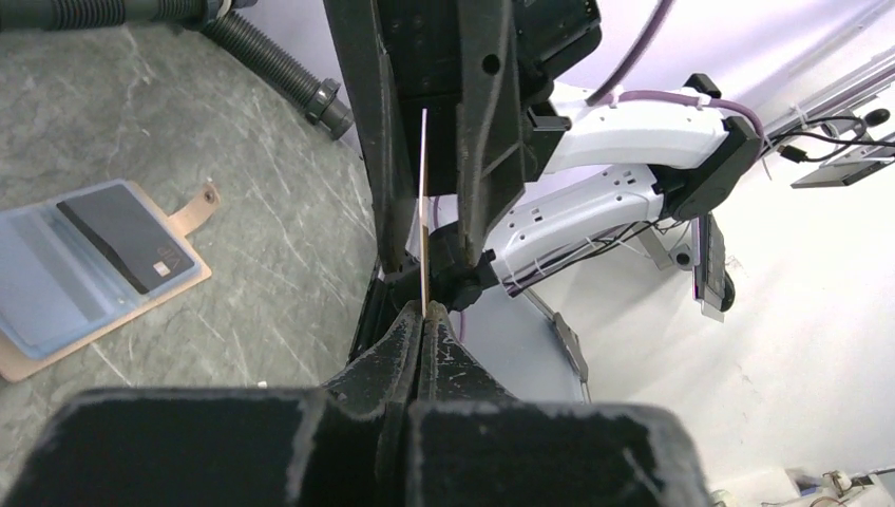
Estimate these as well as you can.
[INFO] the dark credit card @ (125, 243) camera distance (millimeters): 340
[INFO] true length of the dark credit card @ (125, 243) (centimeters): 8.5
